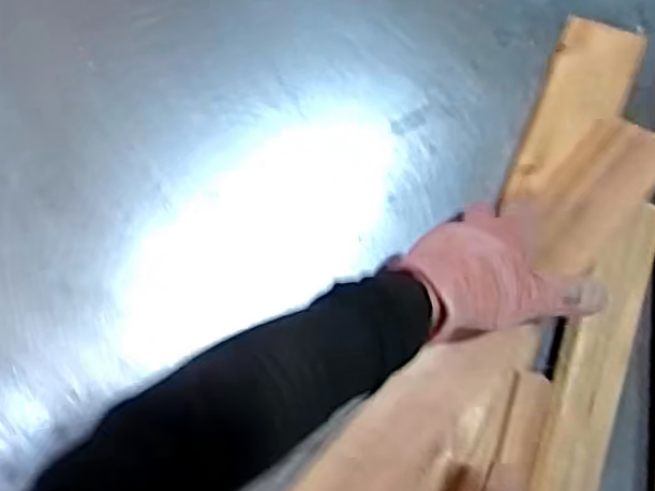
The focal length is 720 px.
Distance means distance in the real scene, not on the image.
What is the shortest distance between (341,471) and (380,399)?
57mm

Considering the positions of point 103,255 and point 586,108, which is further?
point 586,108

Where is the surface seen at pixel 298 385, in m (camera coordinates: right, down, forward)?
(-0.016, 0.074, 0.371)

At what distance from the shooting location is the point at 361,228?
55.7 centimetres

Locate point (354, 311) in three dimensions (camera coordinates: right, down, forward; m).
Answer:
(0.014, 0.037, 0.393)

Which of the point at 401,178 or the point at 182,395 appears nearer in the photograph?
the point at 182,395

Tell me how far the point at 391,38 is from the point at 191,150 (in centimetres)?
18.6

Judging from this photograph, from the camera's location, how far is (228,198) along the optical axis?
545mm

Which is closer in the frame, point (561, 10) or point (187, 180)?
point (187, 180)

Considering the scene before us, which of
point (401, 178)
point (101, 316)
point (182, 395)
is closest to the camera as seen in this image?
point (182, 395)

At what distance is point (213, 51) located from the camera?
0.560 meters

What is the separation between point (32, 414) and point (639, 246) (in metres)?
0.479

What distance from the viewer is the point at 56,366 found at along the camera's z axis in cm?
50.4

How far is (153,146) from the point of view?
21.22 inches

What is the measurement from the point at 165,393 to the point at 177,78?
29.9cm

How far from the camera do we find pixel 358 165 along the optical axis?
56.9 centimetres

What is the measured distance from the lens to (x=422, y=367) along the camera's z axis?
51.6 cm

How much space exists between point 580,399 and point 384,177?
0.225 metres

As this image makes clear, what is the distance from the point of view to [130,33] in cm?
54.5

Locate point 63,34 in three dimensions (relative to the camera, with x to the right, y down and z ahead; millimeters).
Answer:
(-195, -153, 530)

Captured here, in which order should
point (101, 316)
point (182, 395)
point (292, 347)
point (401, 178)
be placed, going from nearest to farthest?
point (182, 395) → point (292, 347) → point (101, 316) → point (401, 178)

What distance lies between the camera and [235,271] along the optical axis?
0.541 meters

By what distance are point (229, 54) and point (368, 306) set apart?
0.261 meters
